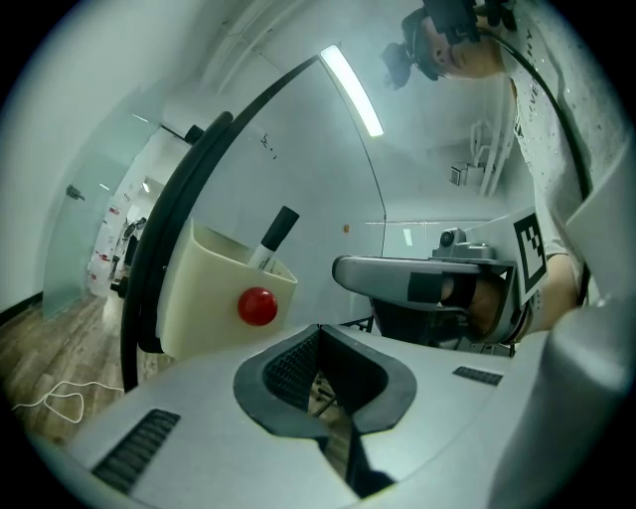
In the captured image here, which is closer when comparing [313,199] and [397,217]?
[313,199]

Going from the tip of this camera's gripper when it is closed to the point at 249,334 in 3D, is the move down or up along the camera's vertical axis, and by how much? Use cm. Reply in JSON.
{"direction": "down", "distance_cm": 2.2}

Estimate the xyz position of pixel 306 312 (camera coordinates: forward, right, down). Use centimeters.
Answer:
(37.8, -3.2, 15.9)

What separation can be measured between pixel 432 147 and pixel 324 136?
3.18 m

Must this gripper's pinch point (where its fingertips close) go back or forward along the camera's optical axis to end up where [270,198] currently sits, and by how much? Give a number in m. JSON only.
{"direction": "forward", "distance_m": 0.148}

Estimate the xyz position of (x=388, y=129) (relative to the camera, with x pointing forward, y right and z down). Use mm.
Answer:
(2095, 1231, -2187)

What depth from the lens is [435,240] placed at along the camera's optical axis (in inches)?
84.72

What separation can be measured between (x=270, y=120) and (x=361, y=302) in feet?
2.78

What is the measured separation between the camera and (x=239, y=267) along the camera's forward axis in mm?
108

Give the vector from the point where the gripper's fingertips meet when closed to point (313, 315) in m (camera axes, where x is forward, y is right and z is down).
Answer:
(0.298, -0.023, 0.127)

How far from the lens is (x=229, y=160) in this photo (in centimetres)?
18.2

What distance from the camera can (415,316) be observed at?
119 millimetres

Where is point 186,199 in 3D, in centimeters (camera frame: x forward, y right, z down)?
(13.9, -15.7, -6.3)

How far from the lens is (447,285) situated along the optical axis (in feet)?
0.28

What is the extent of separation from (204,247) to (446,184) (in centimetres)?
356.0

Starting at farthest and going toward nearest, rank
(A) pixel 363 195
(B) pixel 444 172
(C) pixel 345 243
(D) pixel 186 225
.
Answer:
(B) pixel 444 172 → (A) pixel 363 195 → (C) pixel 345 243 → (D) pixel 186 225

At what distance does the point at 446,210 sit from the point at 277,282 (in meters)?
3.16

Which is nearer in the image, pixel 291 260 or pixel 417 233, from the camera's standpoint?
pixel 291 260

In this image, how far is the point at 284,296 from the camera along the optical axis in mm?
152

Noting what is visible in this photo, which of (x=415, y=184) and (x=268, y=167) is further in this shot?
(x=415, y=184)

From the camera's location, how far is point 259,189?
23.5 cm

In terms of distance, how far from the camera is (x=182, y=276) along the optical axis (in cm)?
8.1

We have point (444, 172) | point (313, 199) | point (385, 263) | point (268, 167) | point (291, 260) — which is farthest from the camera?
point (444, 172)

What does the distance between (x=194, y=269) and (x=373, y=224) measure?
94.1cm

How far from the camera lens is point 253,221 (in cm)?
23.3

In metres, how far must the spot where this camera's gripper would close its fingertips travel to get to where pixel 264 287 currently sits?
0.06

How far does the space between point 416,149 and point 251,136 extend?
3408 millimetres
